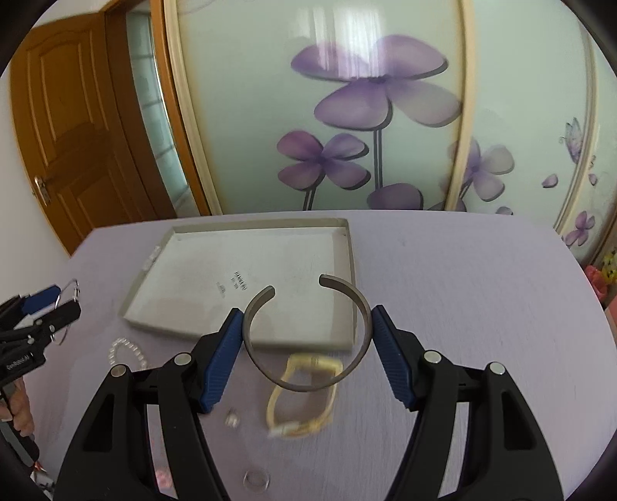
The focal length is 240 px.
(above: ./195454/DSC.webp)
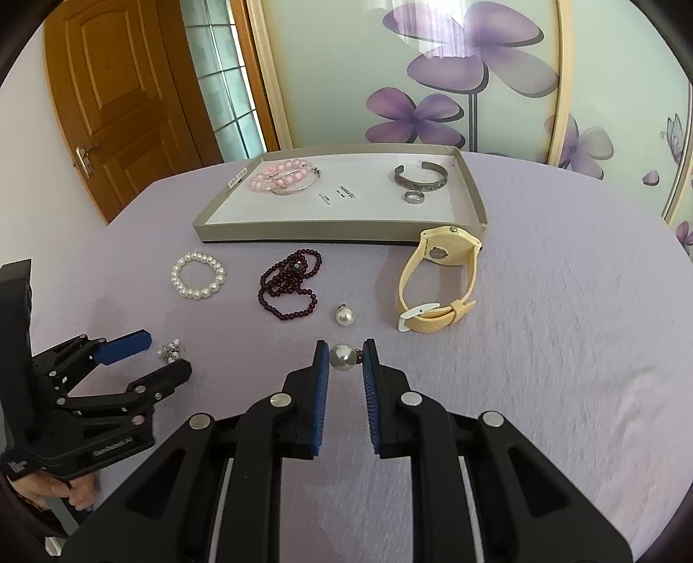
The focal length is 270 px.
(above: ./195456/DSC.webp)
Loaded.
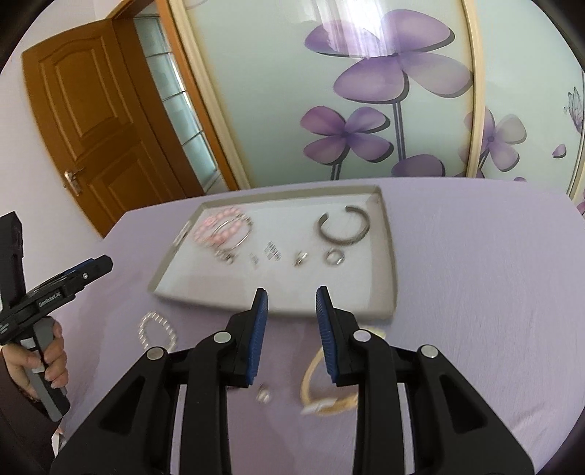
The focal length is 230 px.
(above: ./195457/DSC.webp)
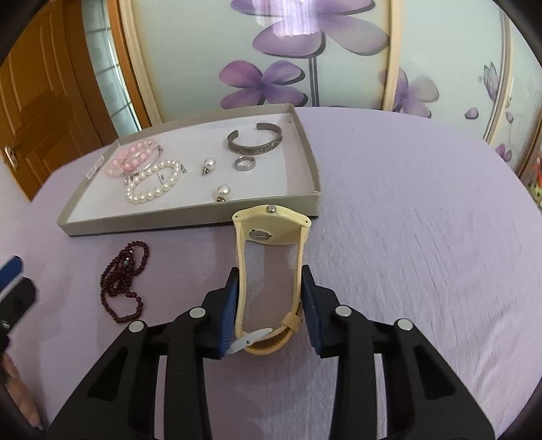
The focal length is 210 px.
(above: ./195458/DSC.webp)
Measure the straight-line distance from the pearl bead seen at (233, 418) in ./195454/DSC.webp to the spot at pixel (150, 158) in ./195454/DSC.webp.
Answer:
78 inches
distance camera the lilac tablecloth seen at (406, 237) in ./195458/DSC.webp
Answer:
6 inches
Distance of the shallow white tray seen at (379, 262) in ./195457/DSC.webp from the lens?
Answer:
9 inches
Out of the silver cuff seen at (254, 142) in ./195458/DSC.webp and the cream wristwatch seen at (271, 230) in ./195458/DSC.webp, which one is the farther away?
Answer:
the silver cuff
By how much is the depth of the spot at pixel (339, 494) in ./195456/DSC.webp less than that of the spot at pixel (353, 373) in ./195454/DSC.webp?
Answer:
4 inches
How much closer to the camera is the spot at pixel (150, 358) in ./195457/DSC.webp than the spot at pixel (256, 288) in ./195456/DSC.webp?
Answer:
6 inches
